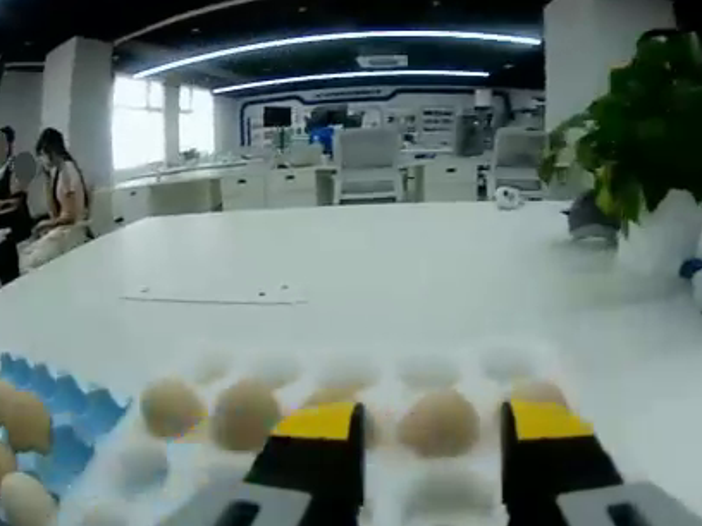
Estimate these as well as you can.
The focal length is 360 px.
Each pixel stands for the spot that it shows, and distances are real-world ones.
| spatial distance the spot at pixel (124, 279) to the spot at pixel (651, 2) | 388.9 cm |
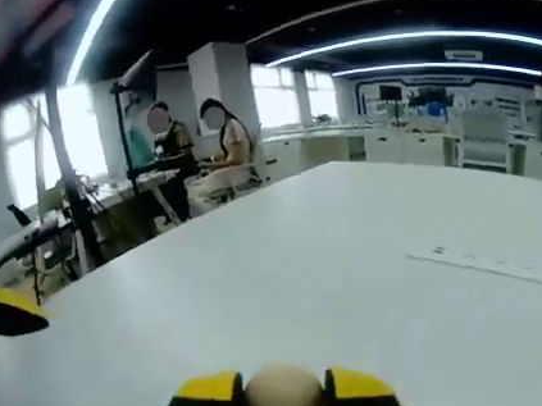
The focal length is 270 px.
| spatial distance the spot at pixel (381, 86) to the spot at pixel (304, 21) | 209.8 cm |
